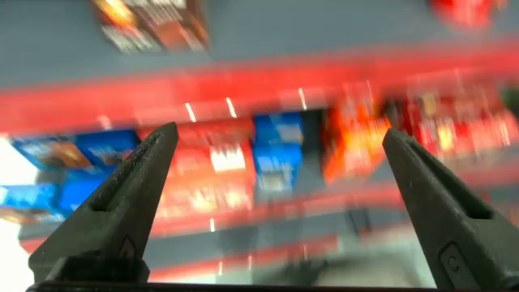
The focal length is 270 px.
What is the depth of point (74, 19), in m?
0.277
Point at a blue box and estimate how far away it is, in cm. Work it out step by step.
Position in the image: (278, 126)
Edge pixels: (256, 129), (302, 127)
Size in pixels = √((302 − 256)² + (129 − 127)²) = 46 px
Real size ≈ 9.5 cm
Distance = focal length × real size ÷ size in pixels = 270 × 9.5 ÷ 46 = 55.8 cm
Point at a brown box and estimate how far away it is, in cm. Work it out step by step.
Position in the image: (148, 25)
Edge pixels: (101, 26), (204, 26)
Size in pixels = 204 − 101 = 103 px
Real size ≈ 8.4 cm
Distance = focal length × real size ÷ size in pixels = 270 × 8.4 ÷ 103 = 22.0 cm
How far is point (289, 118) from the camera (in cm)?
56.3
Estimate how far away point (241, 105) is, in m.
0.264
